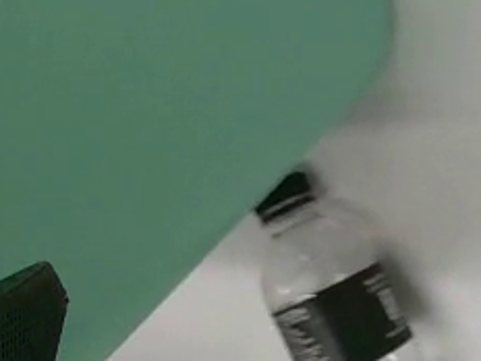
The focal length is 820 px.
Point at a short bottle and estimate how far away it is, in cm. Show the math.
Pixel: (328, 295)
Edge pixels: (276, 325), (389, 283)
Size in the image = √((389 - 276)² + (325 - 283)²) = 121 px
Actual size ≈ 5.9 cm
Depth = focal length · actual size / size in the image = 820 · 5.9 / 121 = 40.0 cm
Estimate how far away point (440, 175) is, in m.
0.39
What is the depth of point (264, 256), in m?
0.47
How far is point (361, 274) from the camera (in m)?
0.40
